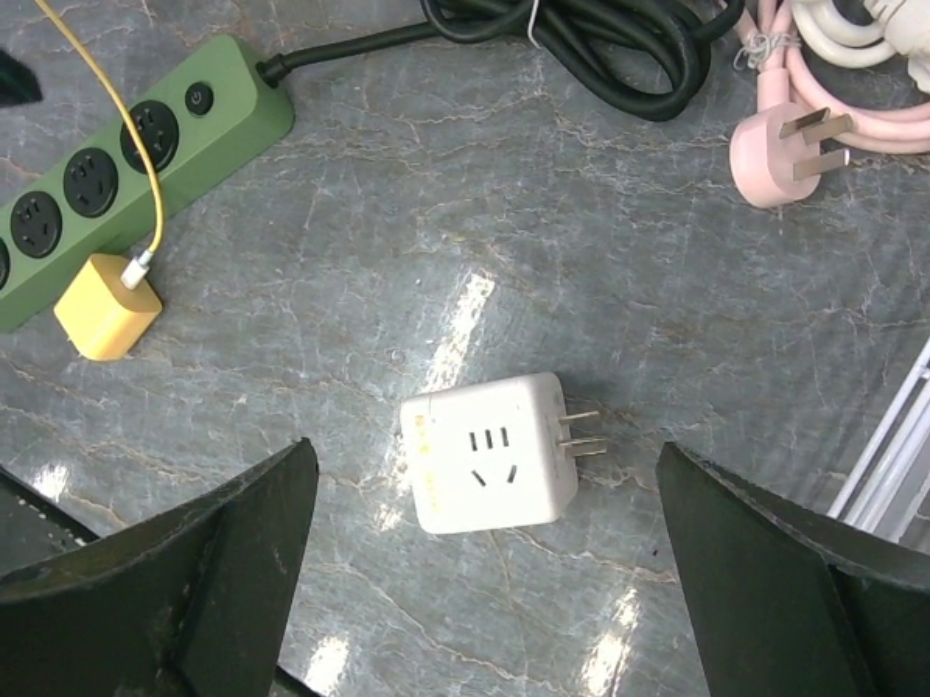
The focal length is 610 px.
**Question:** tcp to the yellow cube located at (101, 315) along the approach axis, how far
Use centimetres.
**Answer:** 15.4cm.

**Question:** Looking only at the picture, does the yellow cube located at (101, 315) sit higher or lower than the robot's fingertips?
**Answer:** Higher.

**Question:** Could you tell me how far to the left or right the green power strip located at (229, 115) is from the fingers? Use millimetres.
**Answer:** Left 126mm.

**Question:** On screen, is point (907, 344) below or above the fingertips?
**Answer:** Above.

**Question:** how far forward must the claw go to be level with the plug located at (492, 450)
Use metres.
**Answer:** 0.048m.

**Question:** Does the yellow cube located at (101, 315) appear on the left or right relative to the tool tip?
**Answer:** Left.

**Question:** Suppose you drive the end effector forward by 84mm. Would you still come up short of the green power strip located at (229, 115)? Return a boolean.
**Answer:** True

